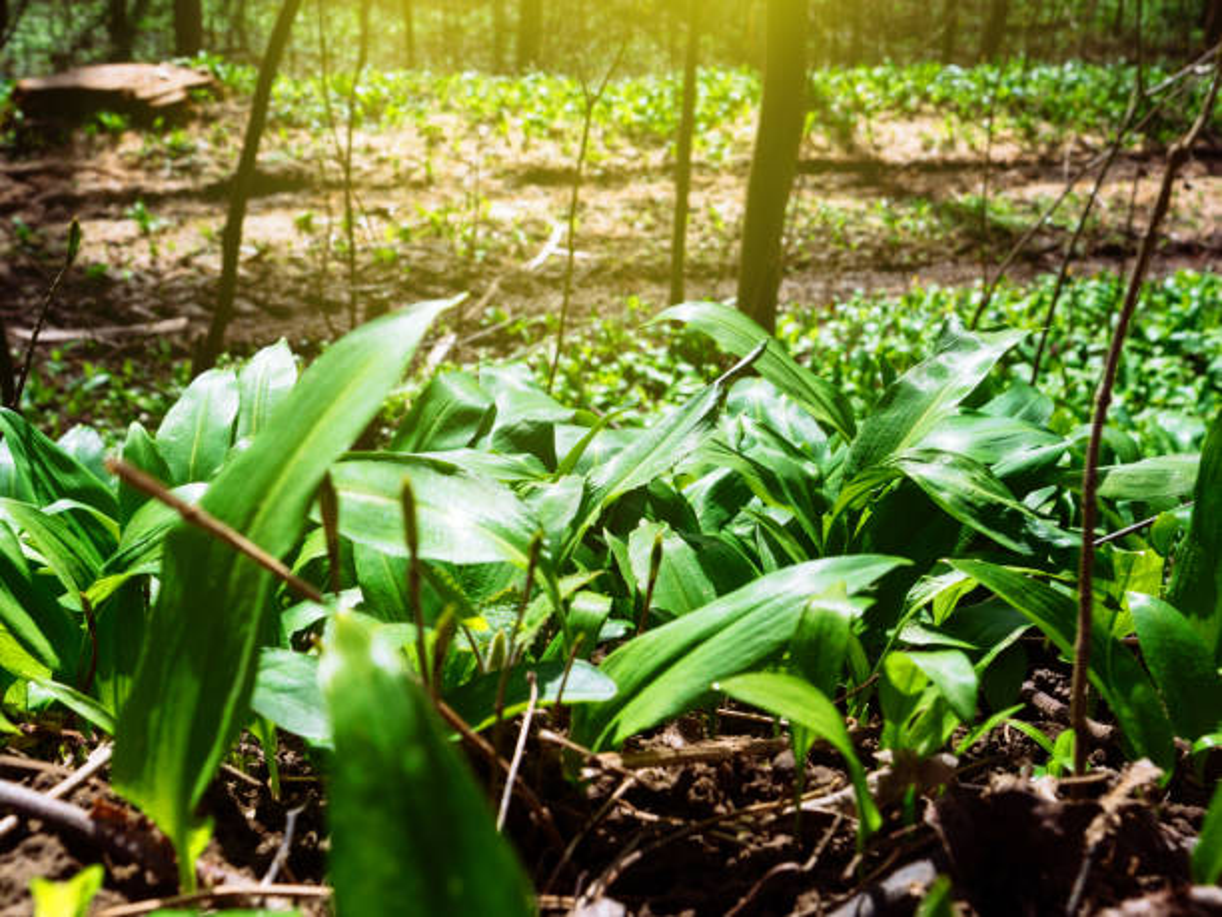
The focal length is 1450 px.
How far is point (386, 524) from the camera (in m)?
0.74
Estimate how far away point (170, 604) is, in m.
0.65
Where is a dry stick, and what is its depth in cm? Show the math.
Pixel: (318, 598)
Opposite edges: (106, 462), (562, 842)
Size in pixels = sqrt((562 - 106)^2 + (842 - 462)^2) = 594 px
Real size: about 21.5 cm
Depth = focal length * real size / size in pixels = 1450 * 21.5 / 594 = 52.5 cm
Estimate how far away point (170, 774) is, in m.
0.64
